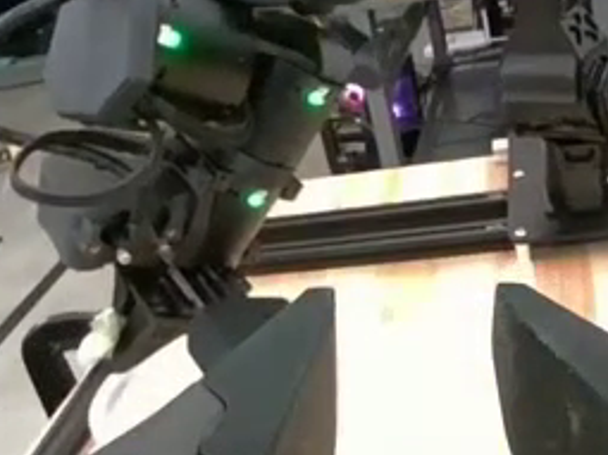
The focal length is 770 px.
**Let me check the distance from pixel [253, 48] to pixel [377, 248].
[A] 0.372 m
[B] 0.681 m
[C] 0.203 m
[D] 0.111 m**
[A] 0.372 m

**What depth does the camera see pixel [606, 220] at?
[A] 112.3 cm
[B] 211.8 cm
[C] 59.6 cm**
[C] 59.6 cm

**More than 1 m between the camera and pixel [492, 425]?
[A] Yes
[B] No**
[B] No

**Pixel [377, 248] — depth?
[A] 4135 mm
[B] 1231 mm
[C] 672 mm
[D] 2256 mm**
[C] 672 mm

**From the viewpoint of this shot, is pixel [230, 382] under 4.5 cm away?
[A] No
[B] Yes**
[A] No

